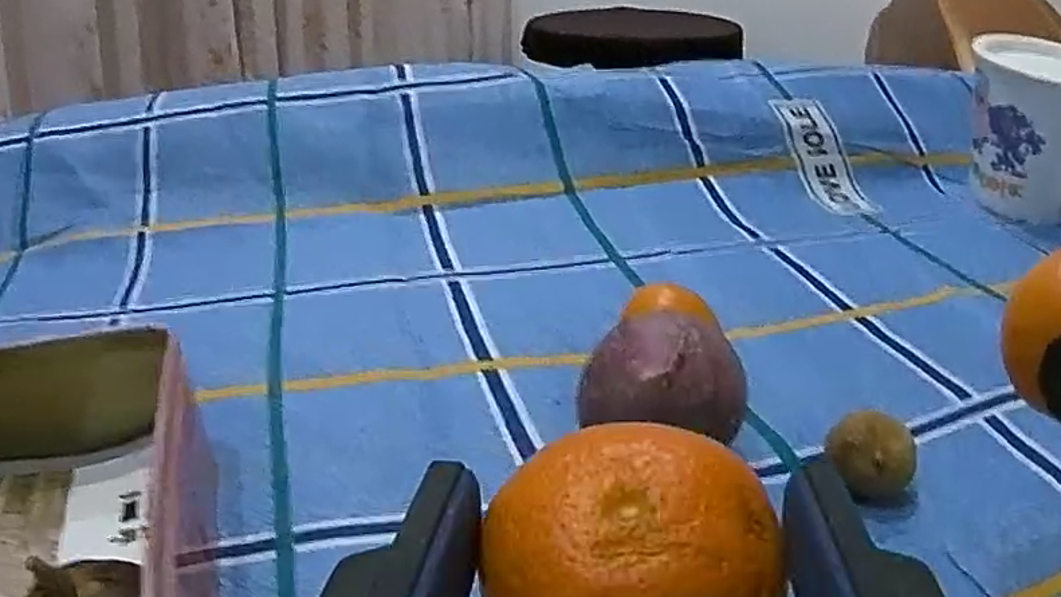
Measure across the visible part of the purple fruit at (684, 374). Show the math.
Real size ≈ 4.6 cm
Edges: (585, 365), (745, 381)
Apparent size = √((745 − 585)² + (381 − 365)²) = 161 px
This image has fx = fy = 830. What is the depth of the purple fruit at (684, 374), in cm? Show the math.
Distance = focal length × real size / apparent size = 830 × 4.6 / 161 = 23.7 cm
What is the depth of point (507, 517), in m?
0.112
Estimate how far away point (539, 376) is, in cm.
29.3
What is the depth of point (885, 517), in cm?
22.8
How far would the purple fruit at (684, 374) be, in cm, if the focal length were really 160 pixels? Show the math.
Distance = focal length × real size / apparent size = 160 × 4.6 / 161 = 4.6 cm
